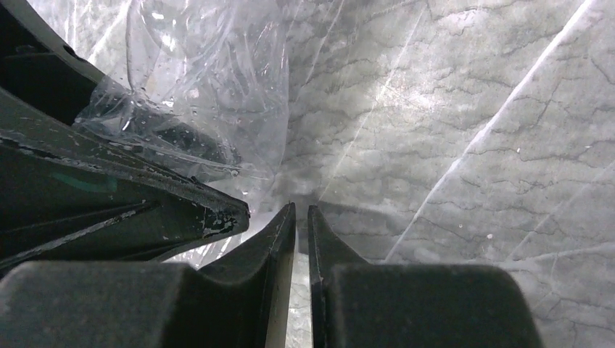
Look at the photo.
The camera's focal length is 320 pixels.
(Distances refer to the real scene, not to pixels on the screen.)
Between point (x=33, y=124) and point (x=525, y=17), how far is it? Tell me briefly. Answer: The distance is about 14.7 cm.
How far away from the viewer does point (x=110, y=209) sit? Tell me briefly. Answer: Its depth is about 10.1 cm.
Is point (x=33, y=124) further away from the camera than point (x=536, y=284)? (yes/no) Answer: No
If I'm looking through this camera, how far away is point (x=304, y=193)? Tell me briefly. Answer: Point (x=304, y=193) sits about 15.5 cm away.
distance point (x=595, y=163) and point (x=536, y=284)
Tell me briefly. Answer: ~4.5 cm
